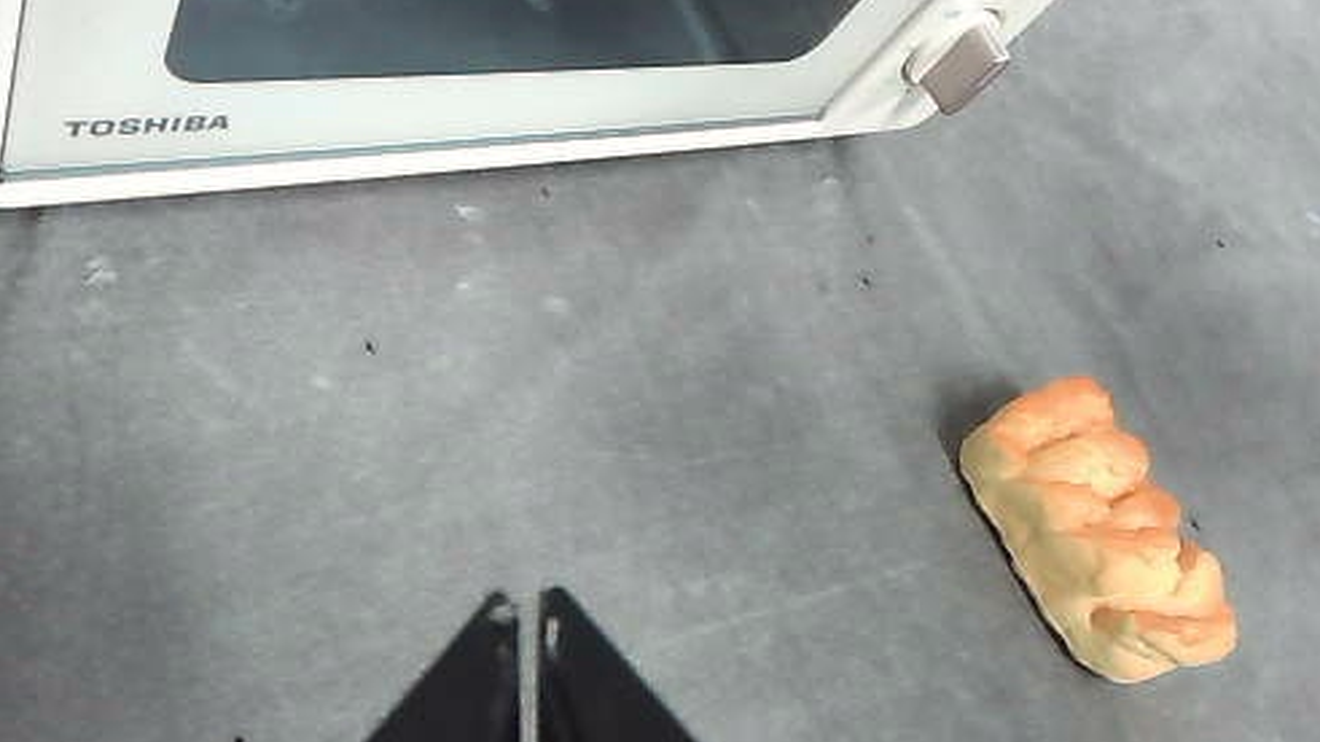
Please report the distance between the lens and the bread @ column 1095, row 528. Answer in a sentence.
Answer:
In camera coordinates, the bread @ column 1095, row 528 has a depth of 41.2 centimetres.
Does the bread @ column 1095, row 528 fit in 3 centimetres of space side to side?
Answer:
no
